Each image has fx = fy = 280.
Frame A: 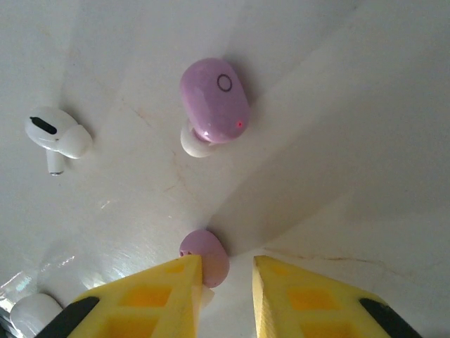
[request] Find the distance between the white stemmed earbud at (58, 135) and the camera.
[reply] The white stemmed earbud at (58, 135) has a depth from the camera of 9.9 centimetres.
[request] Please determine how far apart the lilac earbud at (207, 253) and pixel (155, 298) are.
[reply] A string stretched from the lilac earbud at (207, 253) to pixel (155, 298) would measure 2.9 centimetres.
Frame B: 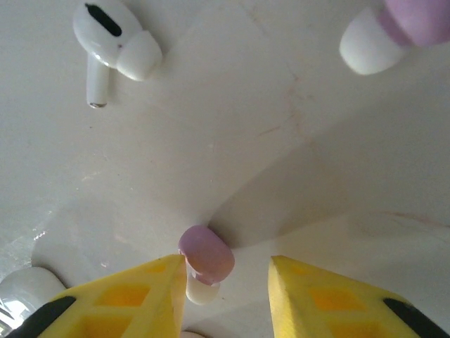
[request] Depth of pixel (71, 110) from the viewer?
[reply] The picture puts pixel (71, 110) at a depth of 10.1 centimetres.
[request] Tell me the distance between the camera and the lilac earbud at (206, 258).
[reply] The camera sees the lilac earbud at (206, 258) at a depth of 9.4 centimetres.
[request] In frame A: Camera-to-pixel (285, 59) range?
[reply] Measured from the camera, pixel (285, 59) is 6.7 centimetres away.
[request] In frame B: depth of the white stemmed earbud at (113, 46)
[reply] The white stemmed earbud at (113, 46) appears at a camera distance of 6.8 centimetres.
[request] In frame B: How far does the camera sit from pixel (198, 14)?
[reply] Pixel (198, 14) has a depth from the camera of 6.9 centimetres.
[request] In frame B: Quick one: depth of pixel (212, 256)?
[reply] Seen from the camera, pixel (212, 256) lies at a depth of 9.5 centimetres.
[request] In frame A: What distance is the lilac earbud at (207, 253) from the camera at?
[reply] From where the picture was taken, the lilac earbud at (207, 253) is about 9.6 centimetres away.
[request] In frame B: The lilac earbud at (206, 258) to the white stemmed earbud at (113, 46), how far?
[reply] Between the lilac earbud at (206, 258) and the white stemmed earbud at (113, 46), the distance is 7.0 centimetres.
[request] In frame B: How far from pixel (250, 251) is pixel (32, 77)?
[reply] The vector from pixel (32, 77) to pixel (250, 251) has a length of 10.2 centimetres.
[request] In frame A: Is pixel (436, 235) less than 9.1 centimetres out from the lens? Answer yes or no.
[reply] Yes.
